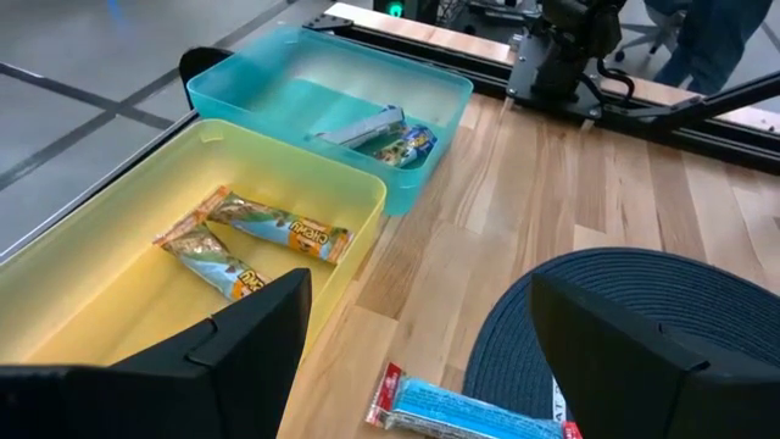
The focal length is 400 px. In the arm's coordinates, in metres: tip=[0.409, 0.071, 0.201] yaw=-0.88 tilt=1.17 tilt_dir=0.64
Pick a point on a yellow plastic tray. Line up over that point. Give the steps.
Yellow plastic tray: pixel (101, 294)
Going straight down, the gripper lands: below the image
Gap right in the image ≈ -0.218 m
Gap up in the image ≈ 0.116 m
Image right, in the arm's axes = (cos(yaw), sin(yaw)) = (cos(-0.88), sin(-0.88)) = (0.637, -0.771)
Image up, in the arm's axes = (-sin(yaw), cos(yaw)) = (0.771, 0.637)
Move = gap right * image right + gap up * image up = -0.218 * (0.637, -0.771) + 0.116 * (0.771, 0.637) = (-0.049, 0.242) m
Goal = tip + move = (0.409, 0.071) + (-0.049, 0.242) = (0.360, 0.313) m
Distance to move = sqrt((-0.049)^2 + 0.242^2) = 0.247 m
Lined up to begin with (within 0.02 m)? 0.247 >= 0.02, so no
